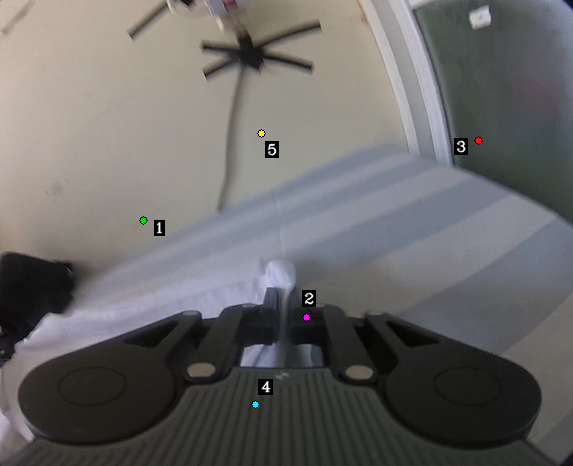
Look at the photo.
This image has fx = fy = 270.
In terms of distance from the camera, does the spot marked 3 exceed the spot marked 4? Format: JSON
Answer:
{"result": true}
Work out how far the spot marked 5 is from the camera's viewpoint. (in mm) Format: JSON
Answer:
{"result_mm": 385}
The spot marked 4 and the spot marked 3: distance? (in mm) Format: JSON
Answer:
{"result_mm": 529}
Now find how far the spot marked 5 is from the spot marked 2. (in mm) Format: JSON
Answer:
{"result_mm": 349}
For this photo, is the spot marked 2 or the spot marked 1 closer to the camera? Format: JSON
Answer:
{"result": "spot marked 2"}
